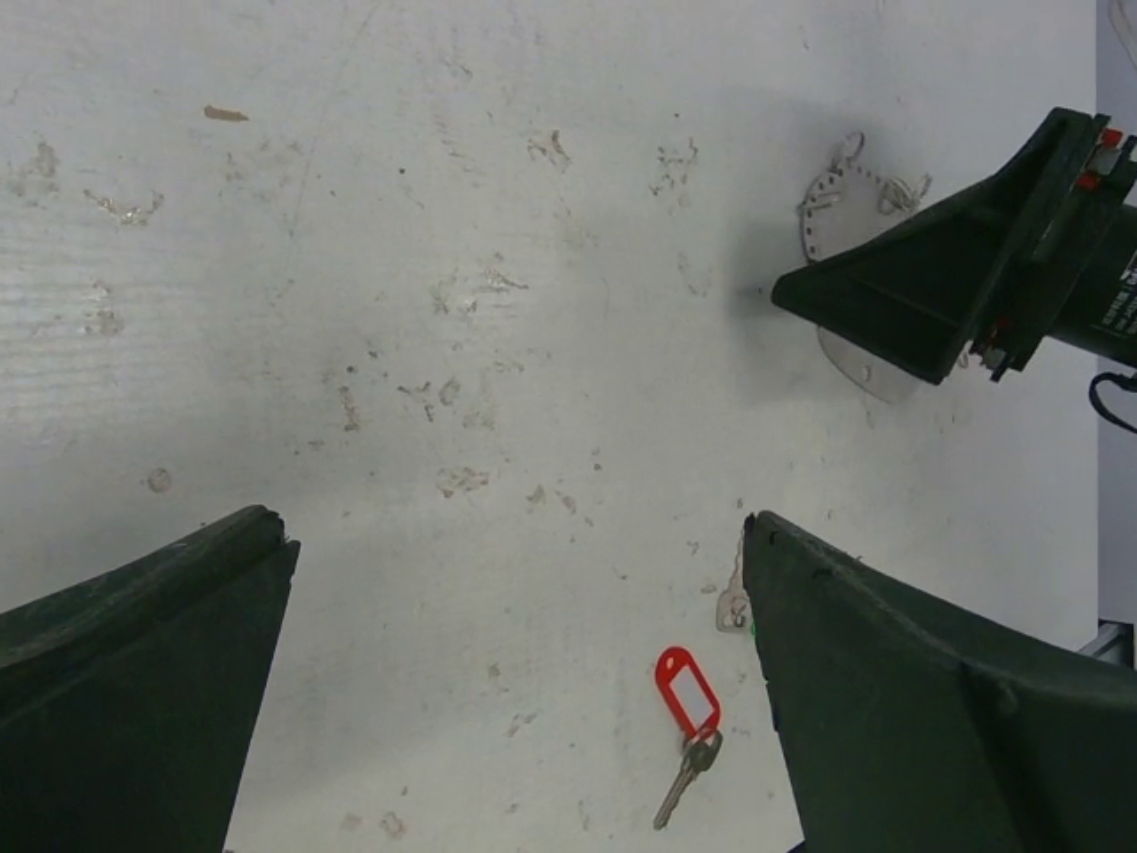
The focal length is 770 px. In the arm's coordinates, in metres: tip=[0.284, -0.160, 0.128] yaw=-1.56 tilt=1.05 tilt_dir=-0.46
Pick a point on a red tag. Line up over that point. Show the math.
Red tag: pixel (690, 701)
Spot straight below the gripper: (293, 488)
Gap right in the image ≈ 0.185 m
Gap up in the image ≈ -0.104 m
Image right, in the arm's axes = (cos(yaw), sin(yaw)) = (cos(-1.56), sin(-1.56)) = (0.011, -1.000)
Image up, in the arm's axes = (-sin(yaw), cos(yaw)) = (1.000, 0.011)
Move = gap right × image right + gap up × image up = 0.185 × (0.011, -1.000) + (-0.104) × (1.000, 0.011) = (-0.102, -0.186) m
New position = tip + move = (0.284, -0.160) + (-0.102, -0.186) = (0.182, -0.346) m
Length of the move = √((-0.102)² + (-0.186)²) = 0.212 m
Lined up to begin with (within 0.02 m)? 0.212 ≥ 0.02, so no
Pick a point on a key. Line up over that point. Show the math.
Key: pixel (706, 745)
Spot straight below the gripper: (293, 488)
Gap right in the image ≈ 0.198 m
Gap up in the image ≈ -0.128 m
Image right, in the arm's axes = (cos(yaw), sin(yaw)) = (cos(-1.56), sin(-1.56)) = (0.011, -1.000)
Image up, in the arm's axes = (-sin(yaw), cos(yaw)) = (1.000, 0.011)
Move = gap right × image right + gap up × image up = 0.198 × (0.011, -1.000) + (-0.128) × (1.000, 0.011) = (-0.126, -0.199) m
New position = tip + move = (0.284, -0.160) + (-0.126, -0.199) = (0.158, -0.359) m
Length of the move = √((-0.126)² + (-0.199)²) = 0.236 m
Lined up to begin with (within 0.02 m)? 0.236 ≥ 0.02, so no
